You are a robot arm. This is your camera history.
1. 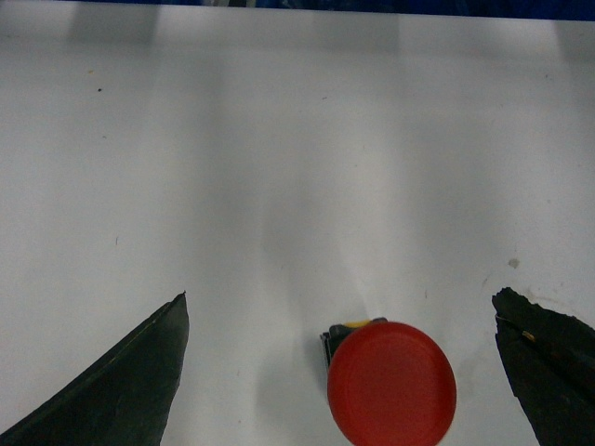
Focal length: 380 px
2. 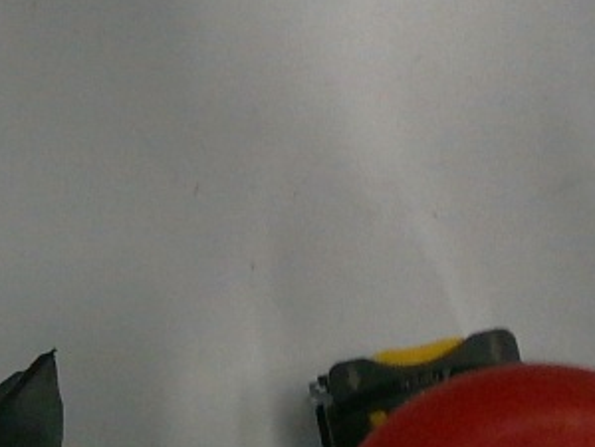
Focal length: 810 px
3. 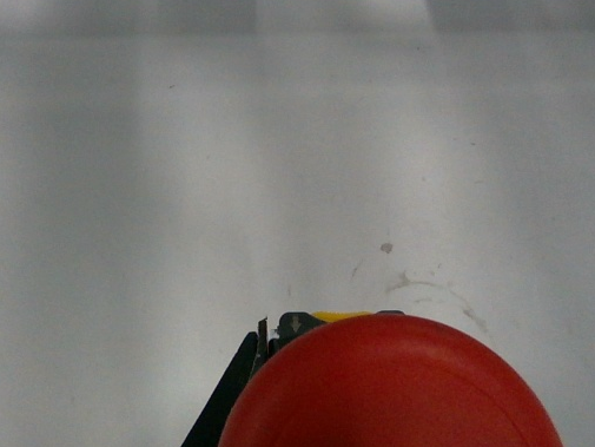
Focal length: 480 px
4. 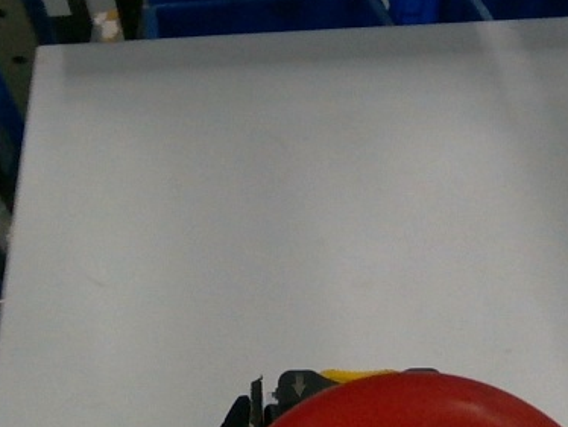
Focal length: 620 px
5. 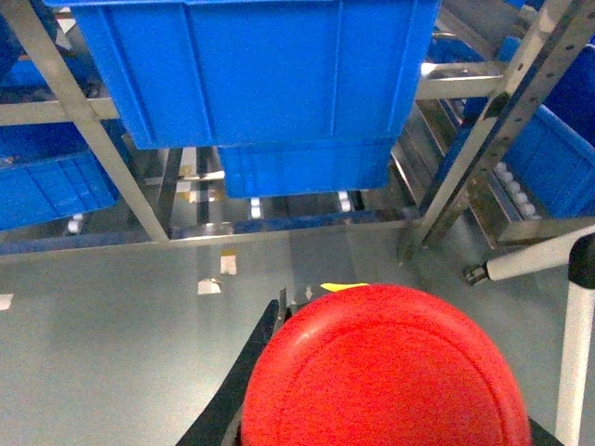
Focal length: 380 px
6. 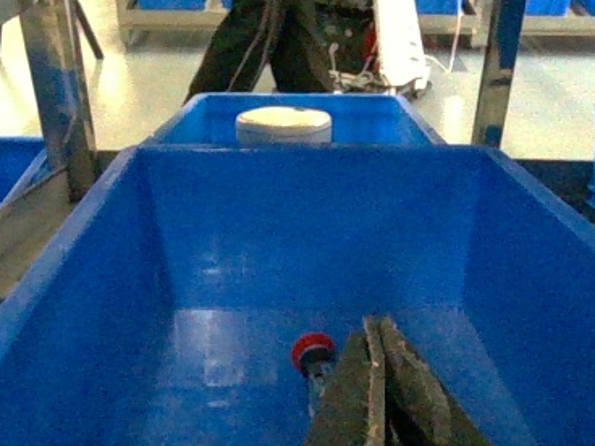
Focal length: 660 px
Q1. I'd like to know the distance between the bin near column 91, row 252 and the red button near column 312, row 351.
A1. About 19.9 centimetres

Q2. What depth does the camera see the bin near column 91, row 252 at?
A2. About 43.8 centimetres

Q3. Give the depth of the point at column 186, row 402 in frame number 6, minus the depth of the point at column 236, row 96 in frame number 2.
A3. 39.1 centimetres

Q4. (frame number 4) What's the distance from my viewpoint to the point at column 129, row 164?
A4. About 38.6 centimetres

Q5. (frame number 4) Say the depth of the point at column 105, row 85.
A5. About 42.7 centimetres

